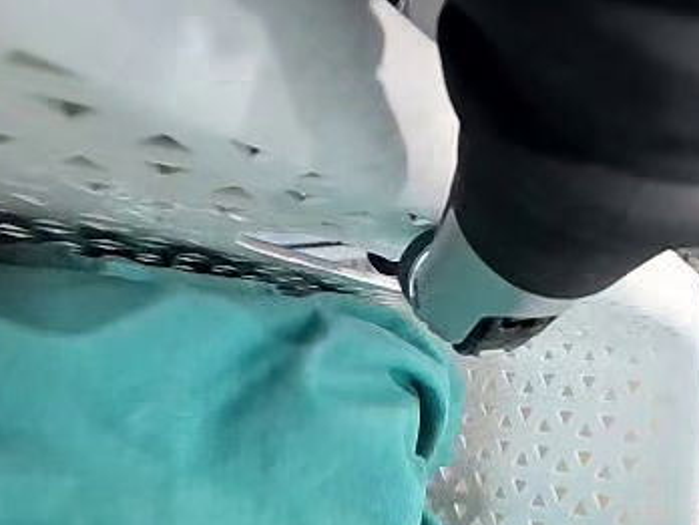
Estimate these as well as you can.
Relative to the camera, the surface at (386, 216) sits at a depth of 11.2cm.
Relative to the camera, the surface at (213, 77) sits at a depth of 7.8cm.
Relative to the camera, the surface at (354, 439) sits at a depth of 14.8cm.
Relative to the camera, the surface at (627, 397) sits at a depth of 21.6cm.
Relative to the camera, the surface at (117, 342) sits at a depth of 12.8cm.
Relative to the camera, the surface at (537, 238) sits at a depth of 7.3cm.
